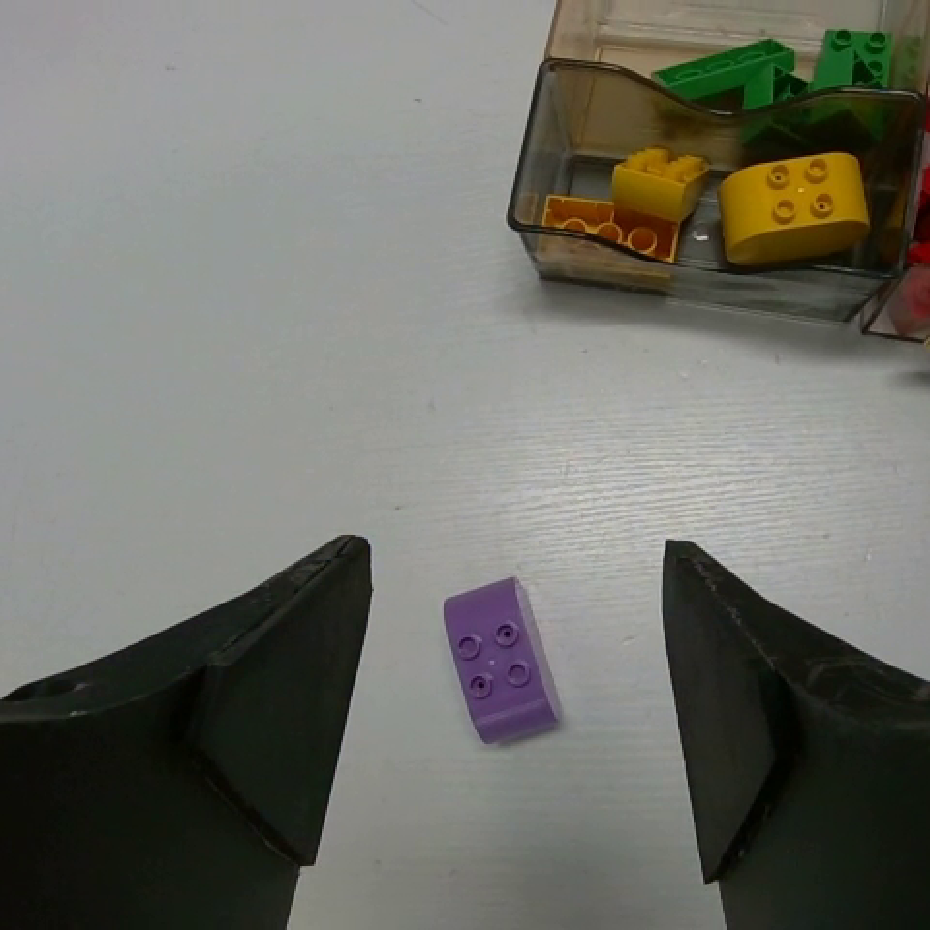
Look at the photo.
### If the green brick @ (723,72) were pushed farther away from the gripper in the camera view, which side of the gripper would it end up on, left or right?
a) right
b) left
a)

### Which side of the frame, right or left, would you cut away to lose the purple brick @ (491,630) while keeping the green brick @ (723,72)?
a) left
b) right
a)

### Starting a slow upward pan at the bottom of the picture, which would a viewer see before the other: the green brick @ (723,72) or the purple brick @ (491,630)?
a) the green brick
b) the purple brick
b)

